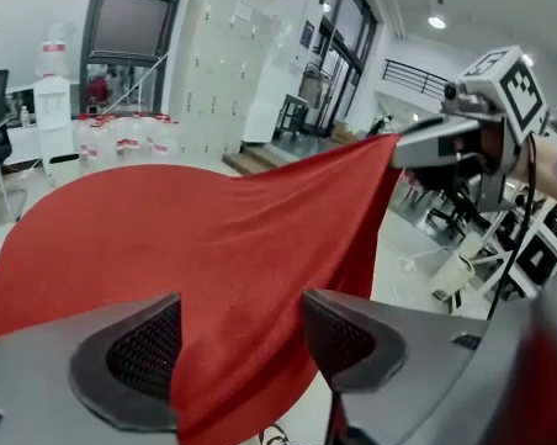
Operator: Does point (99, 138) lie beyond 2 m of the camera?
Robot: nope
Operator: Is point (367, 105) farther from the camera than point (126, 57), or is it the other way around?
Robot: point (367, 105)
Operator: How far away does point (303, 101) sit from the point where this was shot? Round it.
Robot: 2.7 m
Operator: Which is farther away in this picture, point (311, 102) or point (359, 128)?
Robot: point (359, 128)
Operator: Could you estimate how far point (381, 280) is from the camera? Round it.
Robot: 1.3 m
